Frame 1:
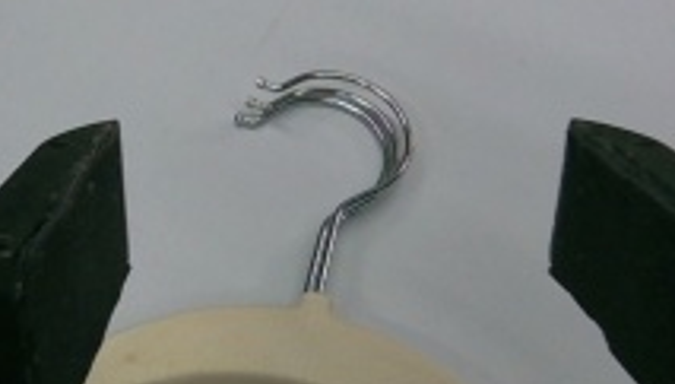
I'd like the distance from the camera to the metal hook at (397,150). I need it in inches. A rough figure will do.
About 9 inches
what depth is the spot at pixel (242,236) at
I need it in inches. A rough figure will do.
About 8 inches
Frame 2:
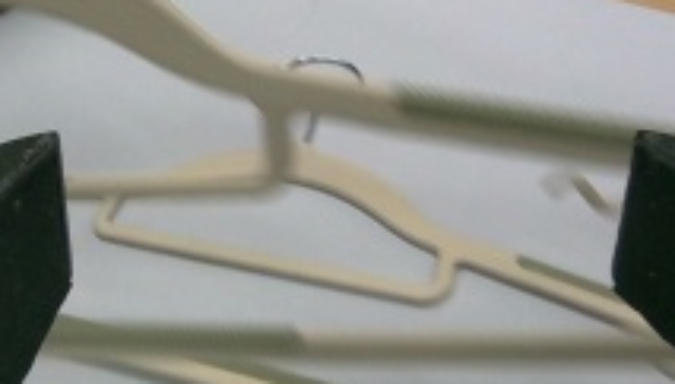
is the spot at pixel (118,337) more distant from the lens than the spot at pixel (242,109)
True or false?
False
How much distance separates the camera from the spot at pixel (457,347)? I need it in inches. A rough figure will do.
About 10 inches
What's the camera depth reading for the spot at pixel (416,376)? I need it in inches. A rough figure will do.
About 10 inches
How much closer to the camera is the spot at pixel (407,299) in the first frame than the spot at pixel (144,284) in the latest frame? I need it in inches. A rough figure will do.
3 inches
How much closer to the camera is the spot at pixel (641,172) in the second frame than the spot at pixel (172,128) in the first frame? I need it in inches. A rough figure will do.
5 inches
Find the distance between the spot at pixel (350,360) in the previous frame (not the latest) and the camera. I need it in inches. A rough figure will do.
About 7 inches
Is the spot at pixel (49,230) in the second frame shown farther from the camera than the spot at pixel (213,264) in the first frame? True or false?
False
